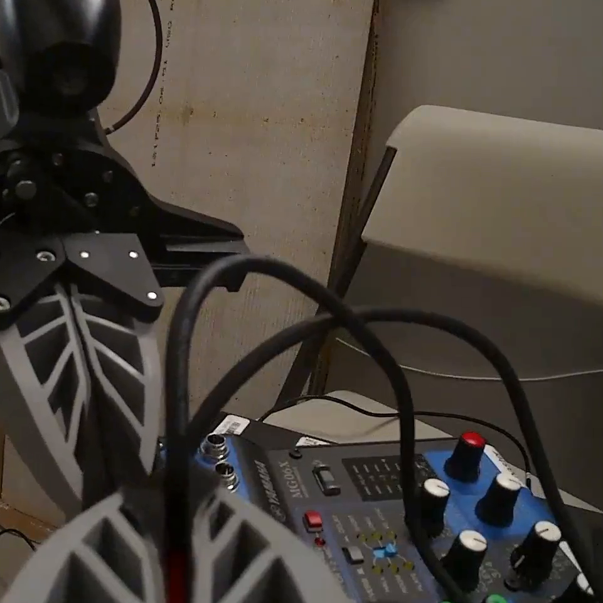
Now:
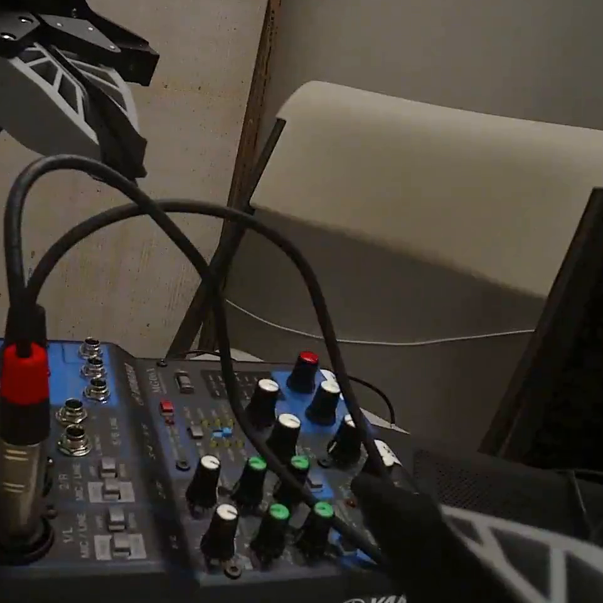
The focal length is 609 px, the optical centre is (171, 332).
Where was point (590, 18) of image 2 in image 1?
out of view
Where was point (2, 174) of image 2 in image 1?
hidden
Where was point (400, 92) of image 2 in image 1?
[515, 111]
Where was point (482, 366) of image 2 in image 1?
out of view
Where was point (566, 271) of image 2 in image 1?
out of view
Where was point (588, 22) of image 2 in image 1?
out of view
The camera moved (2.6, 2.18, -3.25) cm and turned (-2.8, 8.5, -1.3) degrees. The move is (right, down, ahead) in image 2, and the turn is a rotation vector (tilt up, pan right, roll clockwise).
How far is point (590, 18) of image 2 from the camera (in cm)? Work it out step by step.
Match in image 1: out of view, so can't triangulate
Depth by eye ≈ 86.8 cm
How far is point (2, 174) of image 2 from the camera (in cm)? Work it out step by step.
Match in image 1: hidden, so can't triangulate
Depth by eye ≈ 109.8 cm
